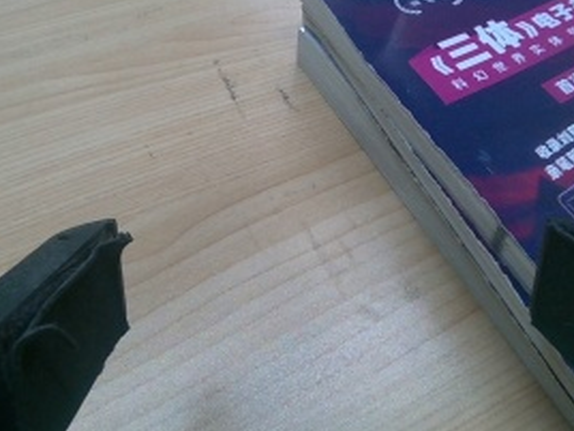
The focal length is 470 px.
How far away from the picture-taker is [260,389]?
139mm

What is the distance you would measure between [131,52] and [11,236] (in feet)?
0.353

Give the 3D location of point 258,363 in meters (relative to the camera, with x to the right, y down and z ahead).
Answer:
(-0.009, 0.046, 0.143)

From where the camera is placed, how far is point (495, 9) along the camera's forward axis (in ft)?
0.602

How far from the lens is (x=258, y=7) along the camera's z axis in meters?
0.245

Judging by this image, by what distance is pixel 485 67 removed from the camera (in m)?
0.164

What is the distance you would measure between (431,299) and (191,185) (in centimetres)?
9.7

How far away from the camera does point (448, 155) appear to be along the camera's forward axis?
141mm

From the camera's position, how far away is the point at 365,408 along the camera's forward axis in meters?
0.136

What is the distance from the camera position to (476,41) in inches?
6.78

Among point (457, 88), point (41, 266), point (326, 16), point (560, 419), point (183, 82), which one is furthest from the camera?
point (183, 82)

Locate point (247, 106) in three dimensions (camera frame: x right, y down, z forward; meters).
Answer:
(-0.018, -0.048, 0.204)

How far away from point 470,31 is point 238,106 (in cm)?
9.7

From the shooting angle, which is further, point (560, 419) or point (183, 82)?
point (183, 82)

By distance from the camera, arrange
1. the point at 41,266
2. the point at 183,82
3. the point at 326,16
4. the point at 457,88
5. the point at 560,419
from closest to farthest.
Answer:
1. the point at 41,266
2. the point at 560,419
3. the point at 457,88
4. the point at 326,16
5. the point at 183,82

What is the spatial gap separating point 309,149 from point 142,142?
0.070m

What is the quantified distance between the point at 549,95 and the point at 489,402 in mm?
102

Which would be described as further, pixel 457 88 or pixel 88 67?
pixel 88 67

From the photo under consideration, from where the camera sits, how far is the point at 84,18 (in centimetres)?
24.2

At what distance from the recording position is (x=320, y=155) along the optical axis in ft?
0.617

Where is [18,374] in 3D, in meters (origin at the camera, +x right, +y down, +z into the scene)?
(-0.035, 0.021, 0.060)

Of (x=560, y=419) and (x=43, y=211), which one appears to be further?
(x=43, y=211)

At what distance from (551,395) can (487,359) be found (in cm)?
1.9
